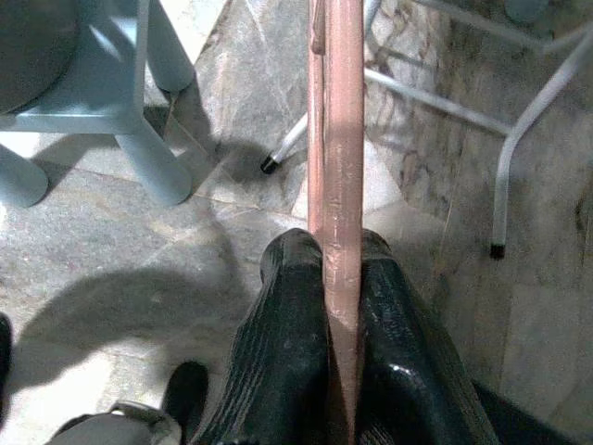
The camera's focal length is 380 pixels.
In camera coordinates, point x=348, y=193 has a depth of 2.5 in.
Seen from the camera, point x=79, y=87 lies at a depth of 17.1 in.
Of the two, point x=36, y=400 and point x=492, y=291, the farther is point x=492, y=291.
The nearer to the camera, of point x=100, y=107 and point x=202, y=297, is point x=100, y=107.
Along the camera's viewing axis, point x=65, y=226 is 26.5 in out.
